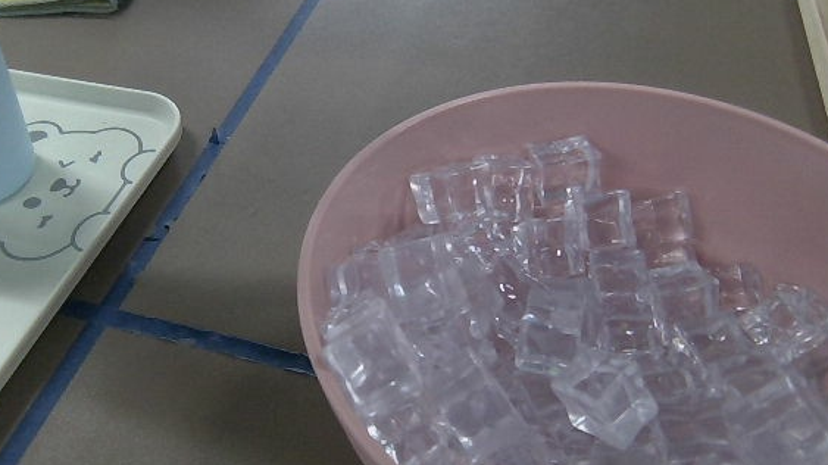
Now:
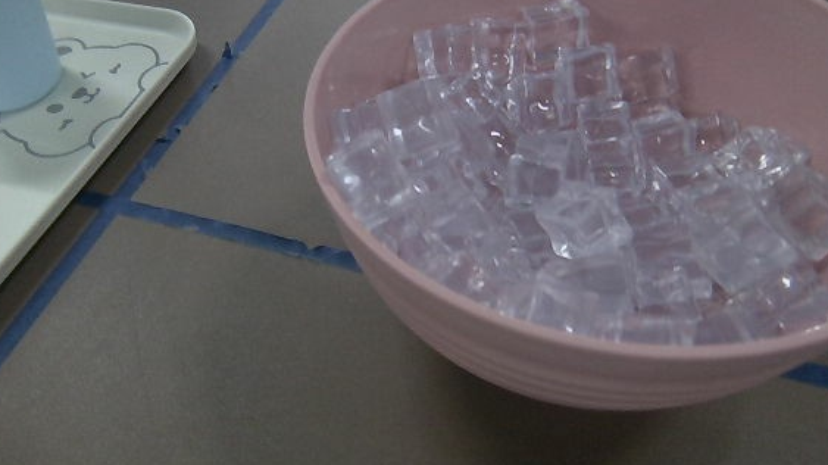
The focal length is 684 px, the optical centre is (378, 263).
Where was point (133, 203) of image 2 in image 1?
[122, 313]
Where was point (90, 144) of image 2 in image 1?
[74, 246]
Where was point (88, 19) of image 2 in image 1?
[64, 100]
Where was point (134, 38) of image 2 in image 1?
[114, 122]
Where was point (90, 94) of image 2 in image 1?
[70, 187]
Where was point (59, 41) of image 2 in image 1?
[32, 125]
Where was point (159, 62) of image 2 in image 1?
[143, 149]
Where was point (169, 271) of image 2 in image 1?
[166, 393]
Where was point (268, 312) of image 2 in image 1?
[275, 440]
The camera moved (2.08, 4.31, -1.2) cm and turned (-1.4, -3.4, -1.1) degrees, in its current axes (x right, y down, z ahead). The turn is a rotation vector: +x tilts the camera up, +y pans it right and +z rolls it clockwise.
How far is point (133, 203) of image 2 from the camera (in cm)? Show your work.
In image 1: (122, 313)
Lens distortion: small
Corrected for the turn = (122, 313) rotated by (1.4, 3.4, 1.1) degrees = (167, 291)
Disparity in y = 291 - 203 = 88 px
Pixels from centre = 291 - 263 = 28 px
Depth = (focal length · move down - pixels from centre · move ahead) / disparity = (684 · 4.31 - 28 · (-1.2)) / 88 = (2948.04 - (-33.6)) / 88 = 2981.64 / 88 = 33.9 cm
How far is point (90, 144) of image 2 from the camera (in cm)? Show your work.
In image 1: (74, 246)
Lens distortion: small
Corrected for the turn = (74, 246) rotated by (1.4, 3.4, 1.1) degrees = (122, 225)
Disparity in y = 225 - 144 = 81 px
Pixels from centre = 225 - 263 = -38 px
Depth = (focal length · move down - pixels from centre · move ahead) / disparity = (684 · 4.31 - (-38) · (-1.2)) / 81 = (2948.04 - 45.6) / 81 = 2902.44 / 81 = 35.8 cm
